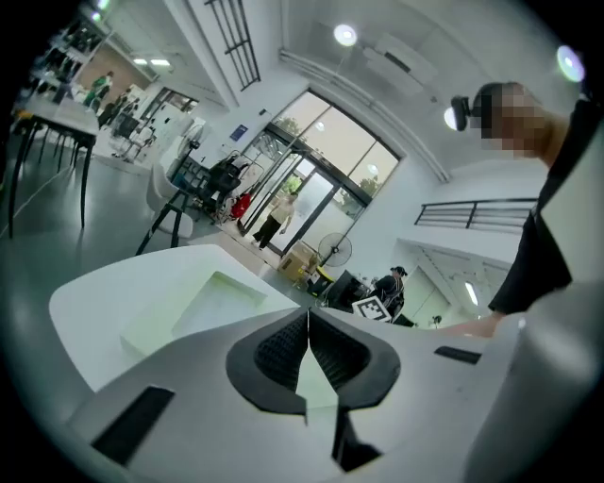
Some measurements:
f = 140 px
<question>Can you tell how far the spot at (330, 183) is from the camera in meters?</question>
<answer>3.48</answer>
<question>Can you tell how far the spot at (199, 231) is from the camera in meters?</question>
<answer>1.90</answer>
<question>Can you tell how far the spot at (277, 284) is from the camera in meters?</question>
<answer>2.34</answer>
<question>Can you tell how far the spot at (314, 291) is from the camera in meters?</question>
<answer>2.86</answer>
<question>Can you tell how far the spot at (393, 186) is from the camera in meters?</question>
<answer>3.34</answer>
